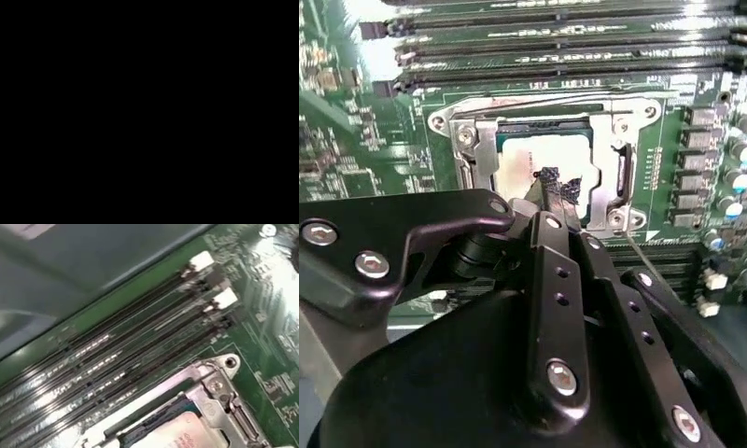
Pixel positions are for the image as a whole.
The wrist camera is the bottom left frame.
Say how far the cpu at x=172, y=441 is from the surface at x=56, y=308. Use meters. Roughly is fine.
Looks like 0.08 m.

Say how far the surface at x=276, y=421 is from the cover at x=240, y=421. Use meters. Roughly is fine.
Looks like 0.02 m.

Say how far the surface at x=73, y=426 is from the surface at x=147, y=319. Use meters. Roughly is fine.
Looks like 0.07 m.

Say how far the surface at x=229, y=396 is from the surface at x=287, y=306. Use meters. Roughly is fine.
Looks like 0.05 m.

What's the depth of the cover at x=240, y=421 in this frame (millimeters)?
About 179 mm.

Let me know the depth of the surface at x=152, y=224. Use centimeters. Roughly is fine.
It's 13 cm away.

